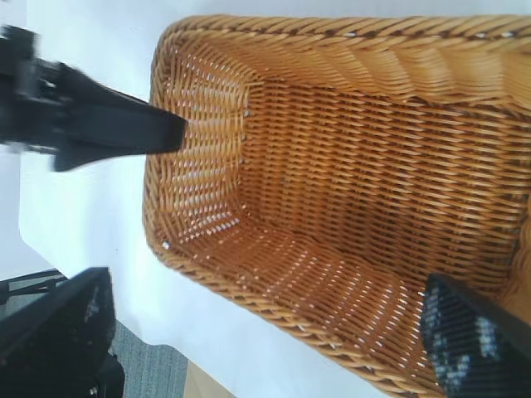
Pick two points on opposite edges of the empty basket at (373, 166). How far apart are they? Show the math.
True size ≈ 19.1 cm
Opposite edges: (337, 18), (337, 362)
Apparent size = 362 − 18 = 344 px
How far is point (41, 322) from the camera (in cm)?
8.6
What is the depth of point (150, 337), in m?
0.481
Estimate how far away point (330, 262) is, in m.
0.320
